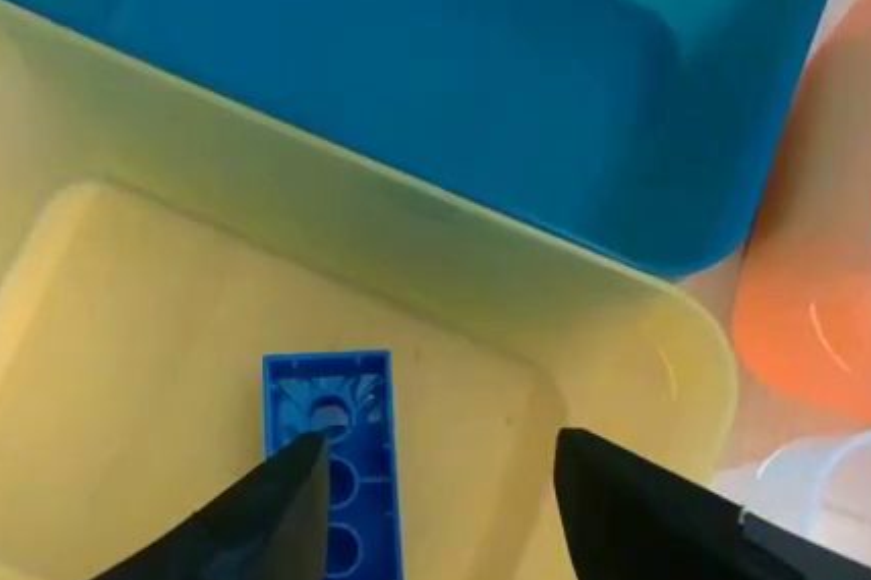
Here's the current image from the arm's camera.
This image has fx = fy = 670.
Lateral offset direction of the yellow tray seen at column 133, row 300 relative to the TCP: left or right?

Left.

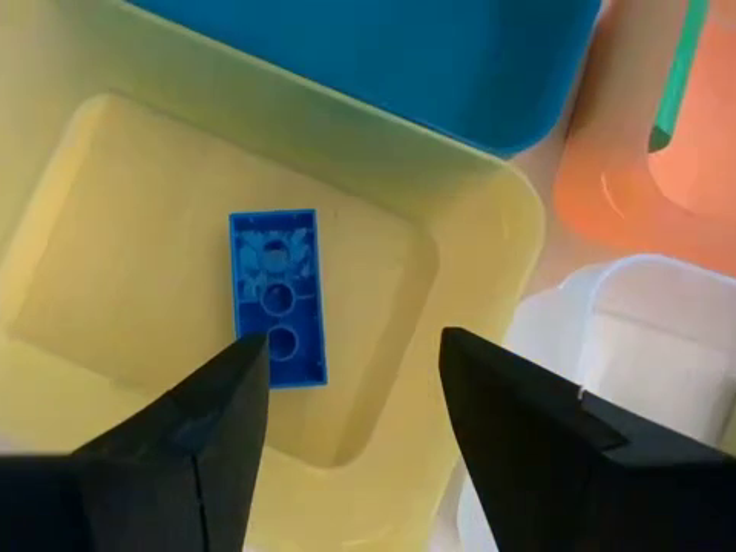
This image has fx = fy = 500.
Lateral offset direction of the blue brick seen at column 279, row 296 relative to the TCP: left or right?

Left.

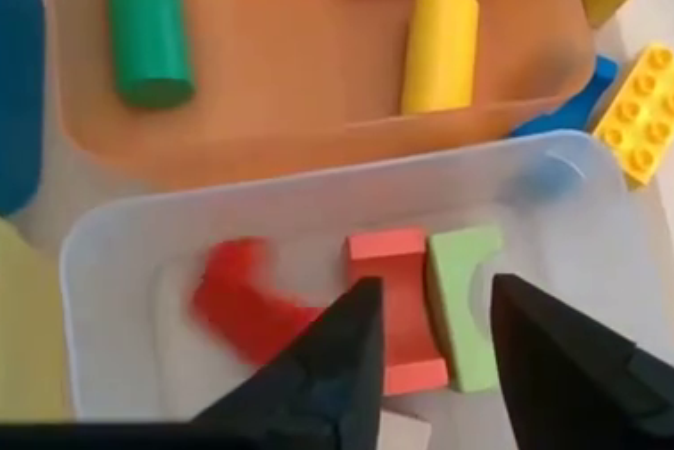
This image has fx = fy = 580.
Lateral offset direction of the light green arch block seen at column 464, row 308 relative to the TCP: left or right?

Right.

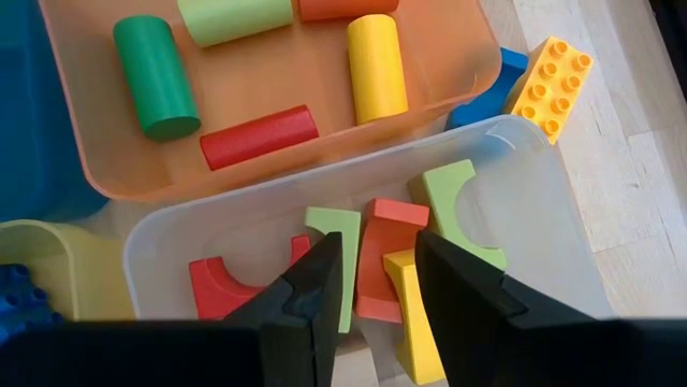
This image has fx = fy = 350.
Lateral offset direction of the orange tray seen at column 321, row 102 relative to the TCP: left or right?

Left.

